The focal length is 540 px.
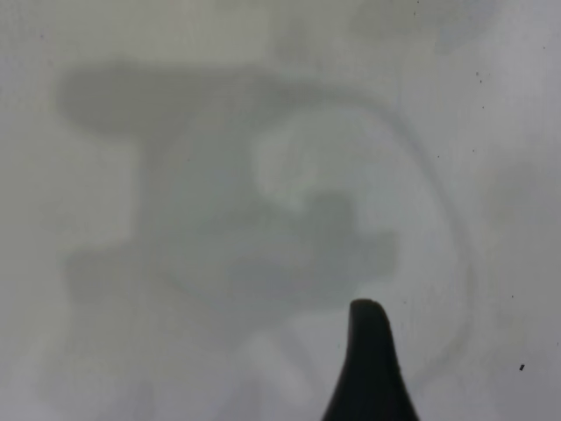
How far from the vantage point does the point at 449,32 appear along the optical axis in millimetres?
253

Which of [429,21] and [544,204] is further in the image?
[544,204]

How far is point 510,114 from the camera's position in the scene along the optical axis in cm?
26.8

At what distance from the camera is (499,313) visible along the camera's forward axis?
0.29m

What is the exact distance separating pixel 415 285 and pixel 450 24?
12.7 cm

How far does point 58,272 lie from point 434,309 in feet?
0.60

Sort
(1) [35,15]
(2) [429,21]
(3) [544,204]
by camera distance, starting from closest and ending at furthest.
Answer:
(1) [35,15] → (2) [429,21] → (3) [544,204]

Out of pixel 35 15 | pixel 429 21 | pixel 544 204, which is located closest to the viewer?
pixel 35 15

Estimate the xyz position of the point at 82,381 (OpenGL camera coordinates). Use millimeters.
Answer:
(-93, -75, -248)

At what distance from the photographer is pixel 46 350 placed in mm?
242

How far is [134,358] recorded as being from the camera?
25.1 cm

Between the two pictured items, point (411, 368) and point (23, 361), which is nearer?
point (23, 361)

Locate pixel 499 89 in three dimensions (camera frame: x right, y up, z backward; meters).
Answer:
(0.104, 0.062, -0.264)

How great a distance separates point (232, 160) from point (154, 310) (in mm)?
78

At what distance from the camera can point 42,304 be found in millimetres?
238

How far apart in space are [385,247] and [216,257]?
0.08m

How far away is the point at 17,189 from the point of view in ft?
0.74

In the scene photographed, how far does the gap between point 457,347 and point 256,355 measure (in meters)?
0.11

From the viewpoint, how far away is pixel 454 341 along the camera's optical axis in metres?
0.29

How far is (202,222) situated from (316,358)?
0.09 m

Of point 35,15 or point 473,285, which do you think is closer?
point 35,15

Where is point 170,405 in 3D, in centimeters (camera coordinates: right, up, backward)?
(-5.6, -9.1, -26.0)

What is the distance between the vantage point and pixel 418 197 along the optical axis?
26.6 cm
